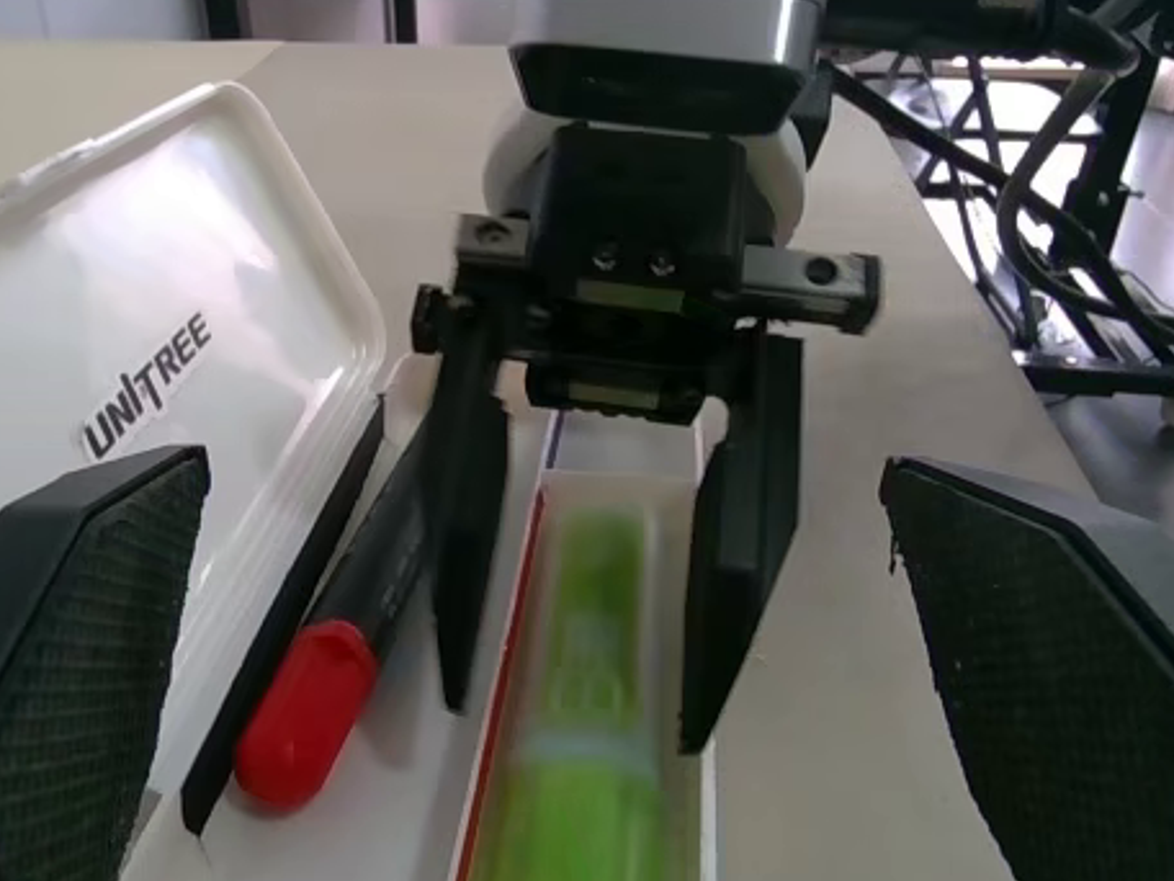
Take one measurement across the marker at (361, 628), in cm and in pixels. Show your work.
Real span ≈ 1.7 cm
Endpoints: (314, 603), (389, 643)
Span in the image = √((389 - 314)² + (643 - 603)²) = 85 px
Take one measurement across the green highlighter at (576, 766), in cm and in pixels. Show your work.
Real span ≈ 2.5 cm
Endpoints: (510, 760), (656, 774)
Span in the image = √((656 - 510)² + (774 - 760)²) = 147 px
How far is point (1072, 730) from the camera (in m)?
0.070
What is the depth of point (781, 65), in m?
0.132
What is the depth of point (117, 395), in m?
0.184
